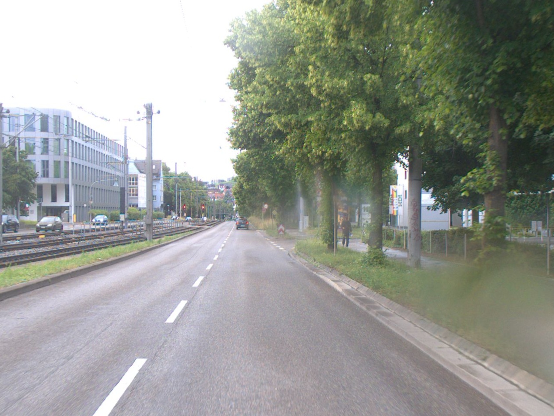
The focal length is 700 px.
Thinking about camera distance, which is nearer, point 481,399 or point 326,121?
point 481,399

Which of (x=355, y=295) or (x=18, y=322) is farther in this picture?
(x=355, y=295)

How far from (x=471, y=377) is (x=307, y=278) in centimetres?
1255

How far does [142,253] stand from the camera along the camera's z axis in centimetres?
3042

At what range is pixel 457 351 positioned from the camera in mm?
8034

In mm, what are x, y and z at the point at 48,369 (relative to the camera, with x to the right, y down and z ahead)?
(-2411, 1617, 7342)

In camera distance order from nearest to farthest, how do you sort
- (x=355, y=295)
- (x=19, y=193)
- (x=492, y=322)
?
(x=492, y=322) → (x=355, y=295) → (x=19, y=193)

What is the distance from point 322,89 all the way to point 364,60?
5.26 feet

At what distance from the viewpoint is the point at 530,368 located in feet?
21.7

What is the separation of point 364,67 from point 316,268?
632 centimetres

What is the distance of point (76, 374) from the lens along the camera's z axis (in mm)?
7037

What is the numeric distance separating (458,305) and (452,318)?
1.69 metres

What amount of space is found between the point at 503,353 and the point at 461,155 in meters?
24.3

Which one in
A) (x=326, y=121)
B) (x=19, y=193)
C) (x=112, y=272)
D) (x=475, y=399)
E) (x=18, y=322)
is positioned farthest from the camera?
(x=19, y=193)

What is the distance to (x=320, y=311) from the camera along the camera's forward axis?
12.3 m

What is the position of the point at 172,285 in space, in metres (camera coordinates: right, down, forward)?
(-2.49, 1.78, 16.78)

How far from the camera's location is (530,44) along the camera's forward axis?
10243 millimetres

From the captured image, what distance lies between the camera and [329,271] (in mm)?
20708

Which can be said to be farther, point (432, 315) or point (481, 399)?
point (432, 315)

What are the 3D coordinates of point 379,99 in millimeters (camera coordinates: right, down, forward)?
(2841, -2849, 19604)

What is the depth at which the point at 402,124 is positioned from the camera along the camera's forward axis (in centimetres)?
1918

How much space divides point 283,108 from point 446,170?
1259 centimetres

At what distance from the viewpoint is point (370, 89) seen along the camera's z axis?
18.4 metres
